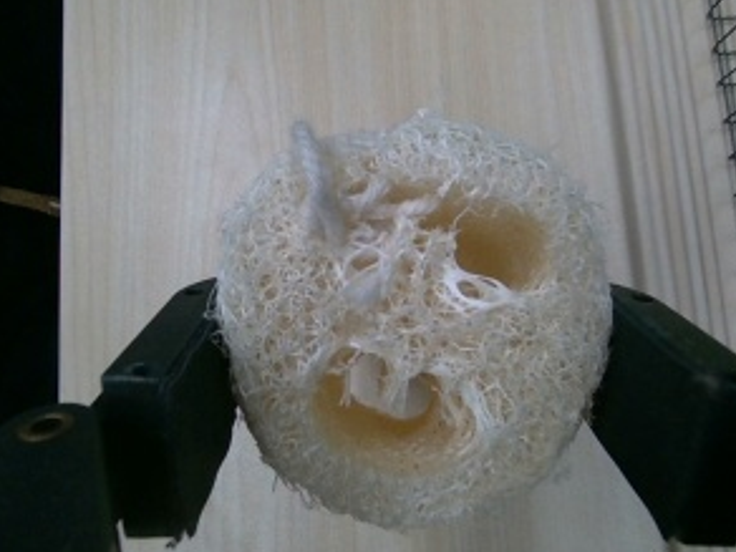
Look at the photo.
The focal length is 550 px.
the spot at pixel (x=712, y=404) camera depth - 7 cm.
Euclidean the spot at pixel (x=701, y=142)–the spot at pixel (x=712, y=404) - 16 cm.
the spot at pixel (x=187, y=376) camera range - 7 cm.
measured depth of the spot at pixel (x=182, y=510) - 7 cm.
the spot at pixel (x=336, y=396) depth value - 8 cm.
the spot at pixel (x=701, y=142) camera distance - 19 cm.
